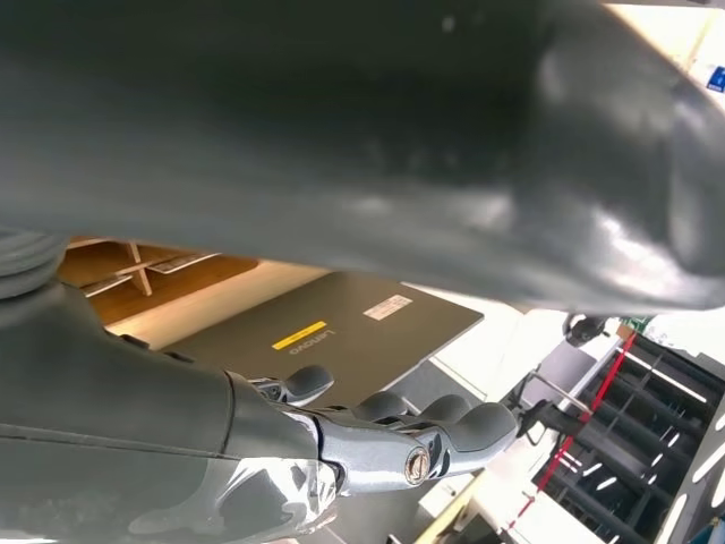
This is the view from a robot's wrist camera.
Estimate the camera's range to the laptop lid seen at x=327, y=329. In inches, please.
23.0 inches.

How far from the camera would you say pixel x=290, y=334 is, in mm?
579 millimetres.

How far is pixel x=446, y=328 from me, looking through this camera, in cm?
57.3 centimetres.

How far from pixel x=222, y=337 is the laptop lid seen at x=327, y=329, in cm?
12.3 centimetres.

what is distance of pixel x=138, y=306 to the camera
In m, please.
0.367 metres.

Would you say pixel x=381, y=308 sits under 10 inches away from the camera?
No.

